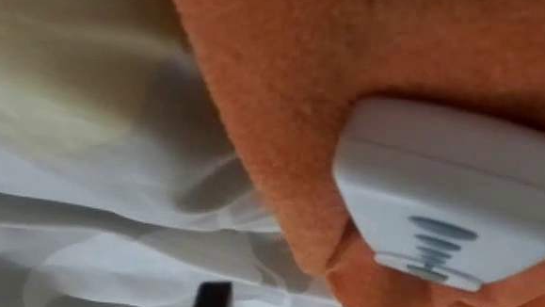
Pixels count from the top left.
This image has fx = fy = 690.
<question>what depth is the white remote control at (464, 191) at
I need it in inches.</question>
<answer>Its depth is about 6.0 in.</answer>
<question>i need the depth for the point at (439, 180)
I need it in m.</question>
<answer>The camera is 0.155 m from the point at (439, 180).</answer>
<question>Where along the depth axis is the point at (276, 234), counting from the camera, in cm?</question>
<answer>Depth: 37.8 cm.</answer>
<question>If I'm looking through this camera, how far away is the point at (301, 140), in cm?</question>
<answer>Roughly 16.6 cm.</answer>
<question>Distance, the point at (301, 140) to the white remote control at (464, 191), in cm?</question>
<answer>I get 4.0 cm.</answer>
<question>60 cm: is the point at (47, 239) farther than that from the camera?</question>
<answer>nope</answer>
